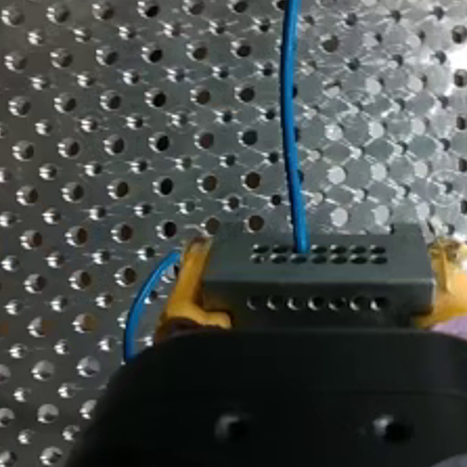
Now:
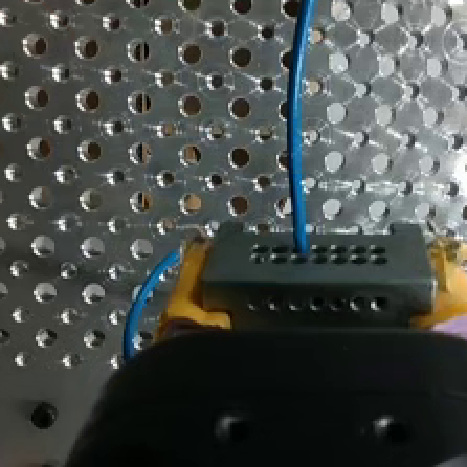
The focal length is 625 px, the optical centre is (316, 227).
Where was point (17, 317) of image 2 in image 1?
out of view
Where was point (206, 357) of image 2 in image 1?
on the gripper
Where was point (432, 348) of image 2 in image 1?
on the gripper
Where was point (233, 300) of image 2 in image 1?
on the gripper
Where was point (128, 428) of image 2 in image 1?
on the gripper
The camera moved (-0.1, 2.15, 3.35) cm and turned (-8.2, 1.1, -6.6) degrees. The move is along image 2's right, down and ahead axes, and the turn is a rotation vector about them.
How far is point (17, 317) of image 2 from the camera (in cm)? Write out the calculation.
In image 1: out of view, so can't triangulate
Estimated depth ≈ 26.9 cm
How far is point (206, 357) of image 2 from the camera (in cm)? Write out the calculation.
In image 1: it moves with the camera, so can't triangulate
Estimated depth ≈ 8.4 cm
